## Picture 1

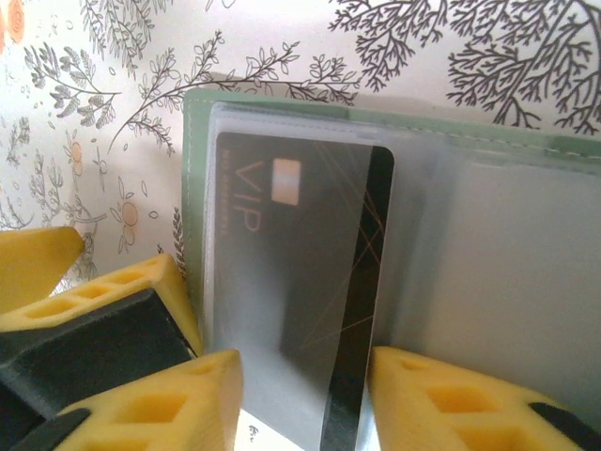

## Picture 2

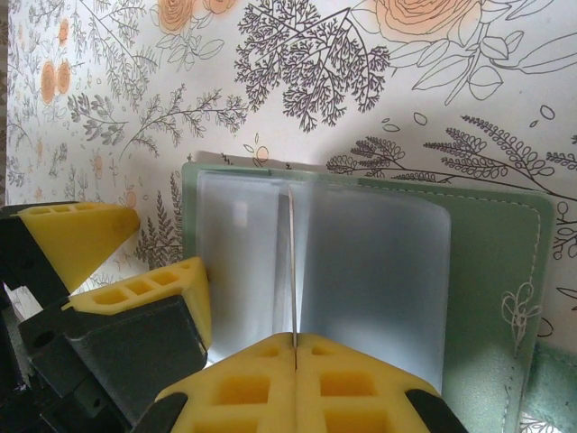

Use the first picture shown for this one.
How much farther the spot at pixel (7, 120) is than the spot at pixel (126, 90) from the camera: 9 centimetres.
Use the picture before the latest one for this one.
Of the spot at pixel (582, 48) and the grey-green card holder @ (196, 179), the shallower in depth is the spot at pixel (582, 48).
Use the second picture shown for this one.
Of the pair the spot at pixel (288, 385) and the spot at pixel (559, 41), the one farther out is the spot at pixel (559, 41).
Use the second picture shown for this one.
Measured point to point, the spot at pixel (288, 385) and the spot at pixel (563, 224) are 8 centimetres apart.
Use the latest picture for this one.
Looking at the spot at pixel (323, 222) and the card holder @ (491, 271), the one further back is the spot at pixel (323, 222).
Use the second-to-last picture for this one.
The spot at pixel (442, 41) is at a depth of 8 centimetres.
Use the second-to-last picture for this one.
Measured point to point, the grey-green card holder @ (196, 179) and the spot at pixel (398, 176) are 8 centimetres apart.
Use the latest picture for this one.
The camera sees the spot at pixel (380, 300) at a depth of 12 centimetres.
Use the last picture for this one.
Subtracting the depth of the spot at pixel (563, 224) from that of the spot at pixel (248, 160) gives 7 centimetres.
